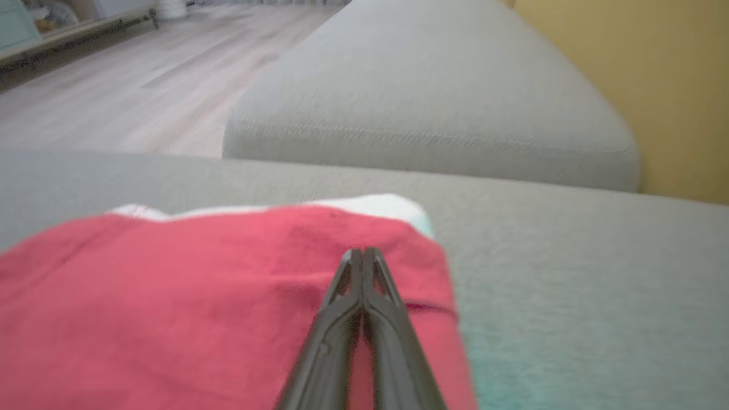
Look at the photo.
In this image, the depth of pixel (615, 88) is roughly 476 millimeters.
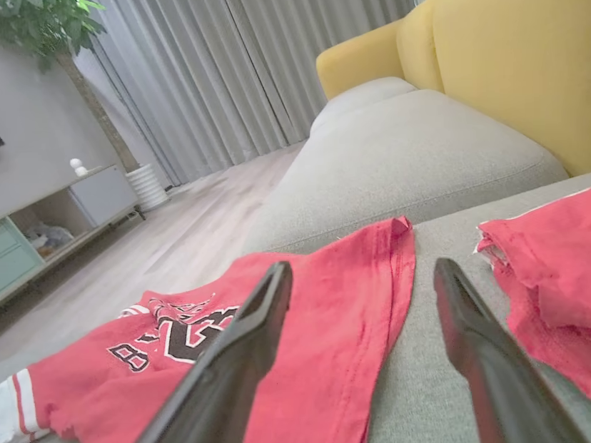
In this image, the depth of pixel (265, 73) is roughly 3484 millimeters.
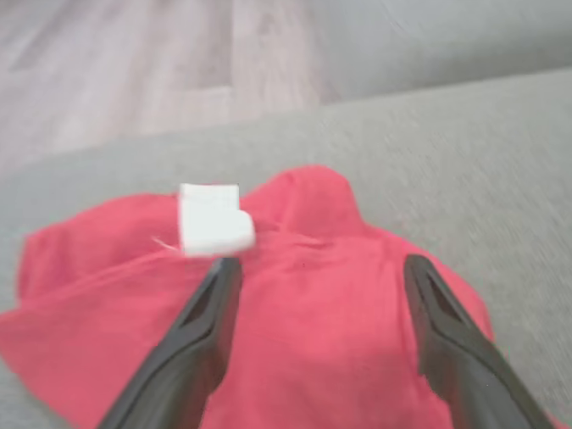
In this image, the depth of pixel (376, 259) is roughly 154 millimeters.
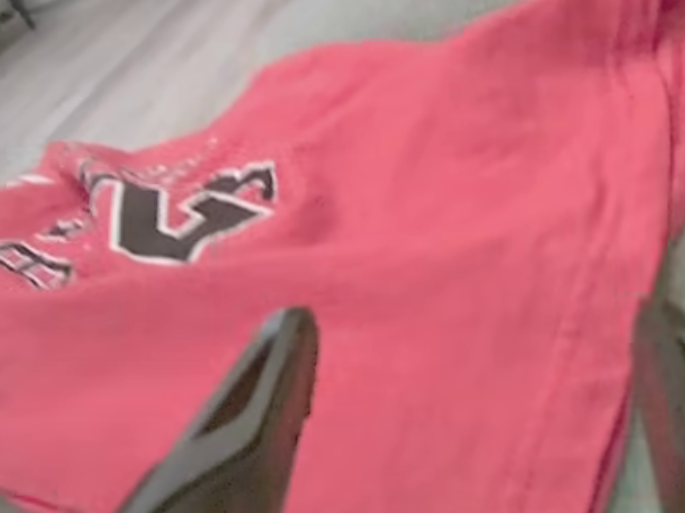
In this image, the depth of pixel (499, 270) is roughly 184 millimeters.
